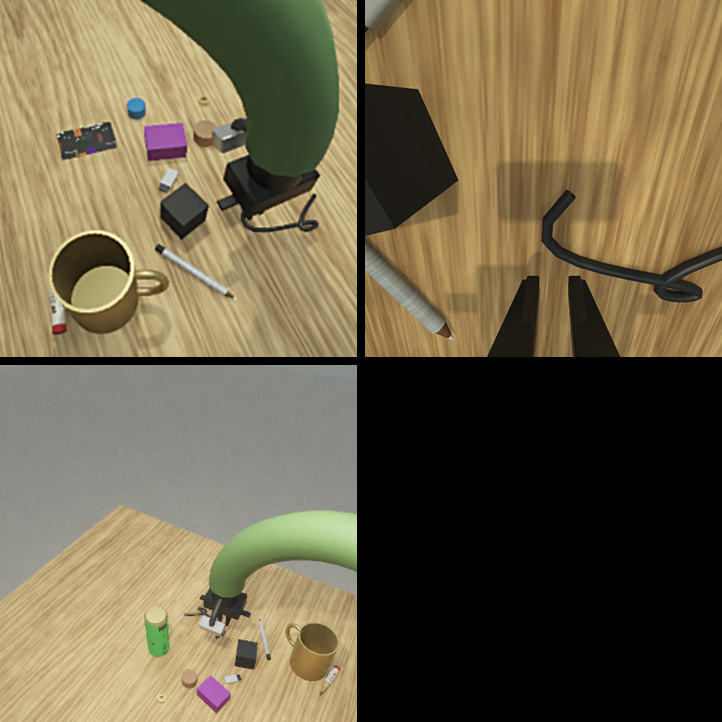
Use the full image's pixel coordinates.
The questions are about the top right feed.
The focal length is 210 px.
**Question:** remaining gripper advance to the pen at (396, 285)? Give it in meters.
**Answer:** 0.029 m

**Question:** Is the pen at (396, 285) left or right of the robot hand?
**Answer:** left

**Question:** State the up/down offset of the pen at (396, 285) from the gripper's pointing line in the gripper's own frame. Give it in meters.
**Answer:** down by 0.030 m

